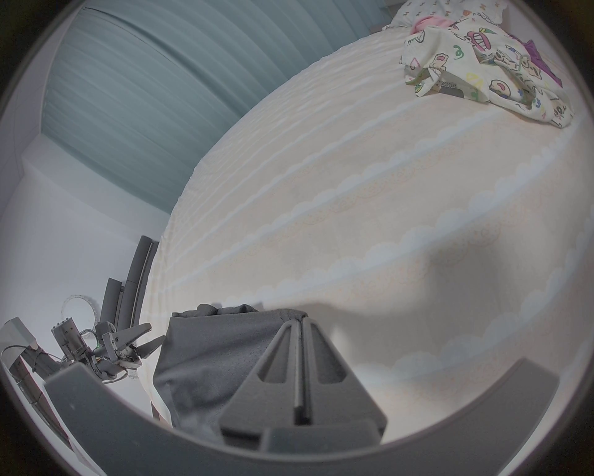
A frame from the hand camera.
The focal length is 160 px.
Q1. Estimate the depth separation of the spot at (278, 109) relative to the spot at (320, 259). Say it as you would aloud.
A1. Twenty-nine centimetres

Q2. Please compare the spot at (348, 346) and the spot at (244, 313) and say which is nearer to the camera.
A2. The spot at (348, 346)

Q3. How far away does the spot at (247, 178) sit from the point where this was shot? Say it as you would aloud.
A3. Thirty centimetres

Q4. The spot at (315, 299) closer than the spot at (227, 345)?
A4. Yep

